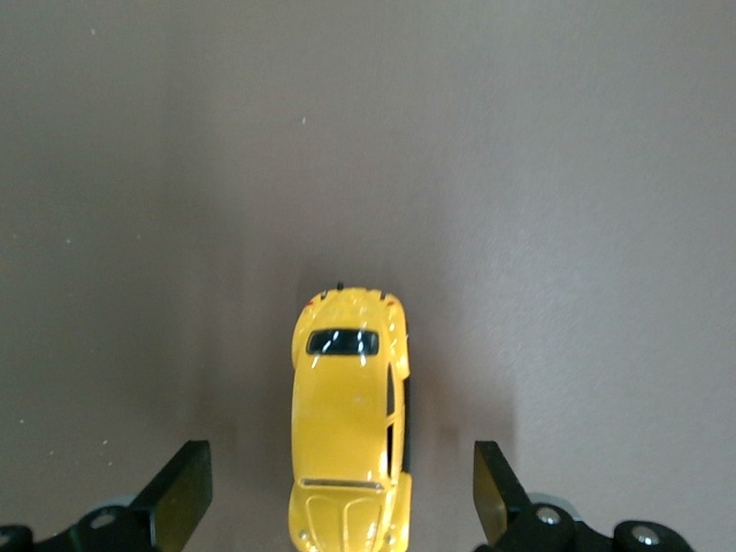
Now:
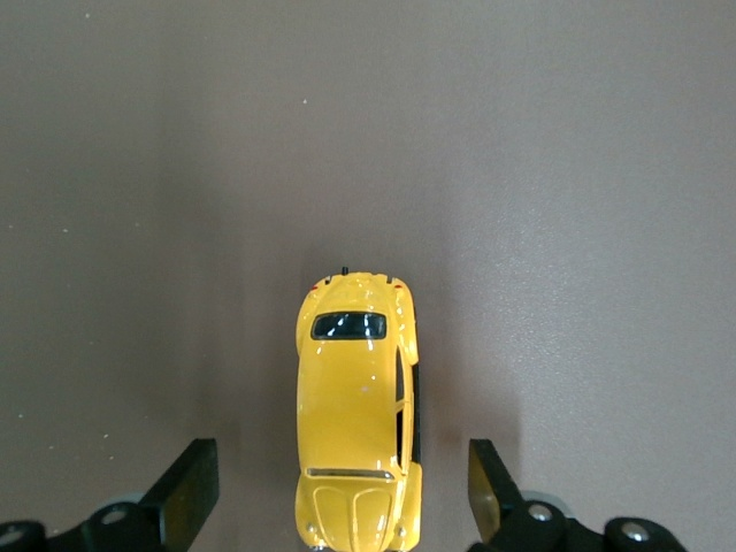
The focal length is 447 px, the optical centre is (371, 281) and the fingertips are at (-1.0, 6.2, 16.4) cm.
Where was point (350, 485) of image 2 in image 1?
[341, 495]
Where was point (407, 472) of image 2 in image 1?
[397, 482]
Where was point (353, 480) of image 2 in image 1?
[344, 490]
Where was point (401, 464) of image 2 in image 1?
[391, 474]
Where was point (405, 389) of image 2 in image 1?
[396, 403]
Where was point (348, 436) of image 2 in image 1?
[341, 448]
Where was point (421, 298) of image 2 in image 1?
[415, 310]
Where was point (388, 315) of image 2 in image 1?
[380, 332]
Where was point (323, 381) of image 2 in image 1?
[317, 394]
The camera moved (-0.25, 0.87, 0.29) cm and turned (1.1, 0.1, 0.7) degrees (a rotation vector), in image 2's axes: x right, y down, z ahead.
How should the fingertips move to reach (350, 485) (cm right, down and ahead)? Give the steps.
Match in image 1: (341, 495)
Lens distortion: small
With the camera's turn undone = (341, 495) rotated by (-1.1, -0.1, -0.7) degrees = (343, 506)
Disparity in y = 506 - 485 = 21 px
Pixels from centre = 506 - 281 = 225 px
Depth = (focal length * move down - pixels from centre * move ahead) / disparity = (447 * 0.87 - 225 * 0.29) / 21 = (388.89 - 65.25) / 21 = 323.64 / 21 = 15.4 cm
Right of the camera = (x - centre x) * depth / focal length = (350 - 371) * 15.4 / 447 = -0.7 cm
Down from the camera = (y - centre y) * depth / focal length = (485 - 281) * 15.4 / 447 = 7.0 cm
Offset = (right, down, depth) - fingertips = (-0.7, 7.0, 15.4) - (-1.0, 6.2, 16.4) = (0.3, 0.8, -1.0) cm
Between the fingers? yes
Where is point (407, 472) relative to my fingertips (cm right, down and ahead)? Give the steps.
Match in image 1: (397, 482)
Lens distortion: small
With the camera's turn undone = (397, 482) rotated by (-1.1, -0.1, -0.7) degrees = (399, 492)
Disparity in y = 492 - 472 = 20 px
Pixels from centre = 492 - 281 = 211 px
Depth = (focal length * move down - pixels from centre * move ahead) / disparity = (447 * 0.87 - 211 * 0.29) / 20 = (388.89 - 61.19) / 20 = 327.7 / 20 = 16.4 cm
Right of the camera = (x - centre x) * depth / focal length = (407 - 371) * 16.4 / 447 = 1.3 cm
Down from the camera = (y - centre y) * depth / focal length = (472 - 281) * 16.4 / 447 = 7.0 cm
Offset = (right, down, depth) - fingertips = (1.3, 7.0, 16.4) - (-1.0, 6.2, 16.4) = (2.3, 0.8, 0.0) cm
Between the fingers? maybe
